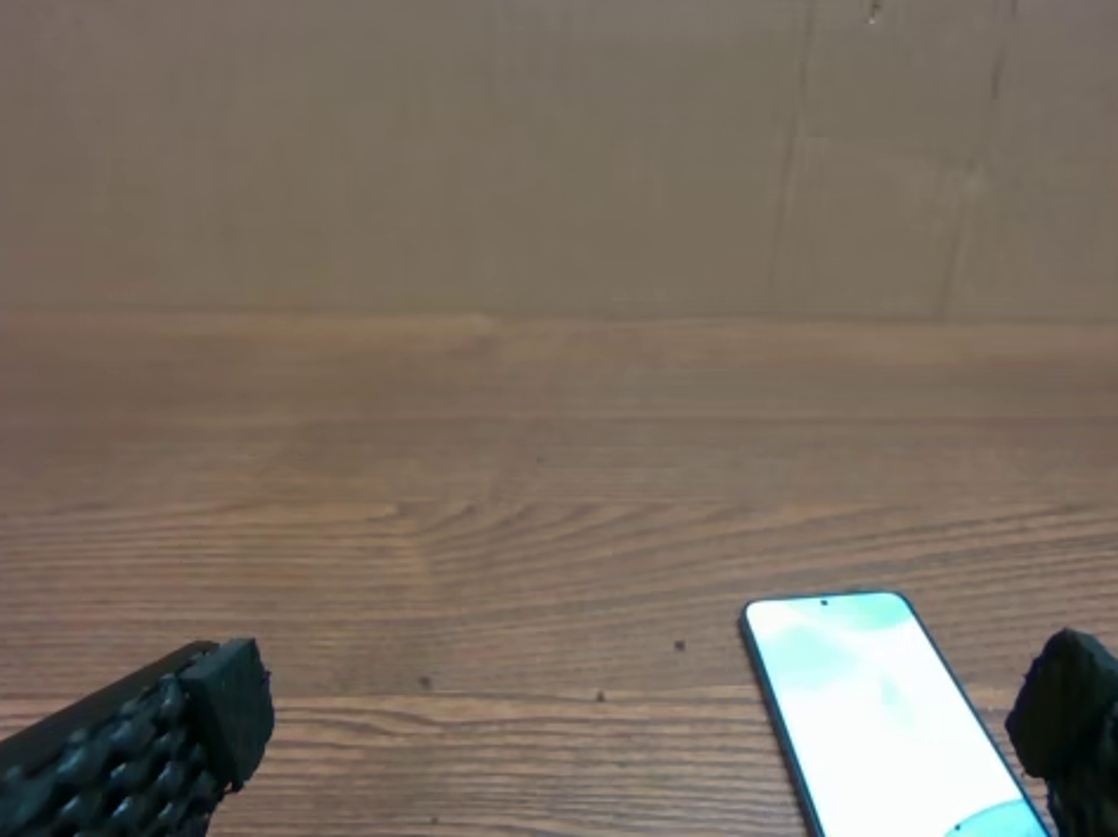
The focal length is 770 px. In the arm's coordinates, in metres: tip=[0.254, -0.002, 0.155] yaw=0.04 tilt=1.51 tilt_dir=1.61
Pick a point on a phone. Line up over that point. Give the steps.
Phone: at (899, 764)
Spot straight below the gripper: below the image
Offset right in the image ≈ 0.108 m
Offset up in the image ≈ 0.105 m
Image right, in the arm's axes = (cos(yaw), sin(yaw)) = (cos(0.04), sin(0.04)) = (0.999, 0.040)
Image up, in the arm's axes = (-sin(yaw), cos(yaw)) = (-0.040, 0.999)
Move = offset right · image right + offset up · image up = 0.108 · (0.999, 0.040) + 0.105 · (-0.040, 0.999) = (0.104, 0.109) m
New position = tip + move = (0.254, -0.002) + (0.104, 0.109) = (0.358, 0.107) m
Length of the move = √(0.104² + 0.109²) = 0.151 m
Lined up before moving (within 0.02 m)? 0.151 ≥ 0.02, so no
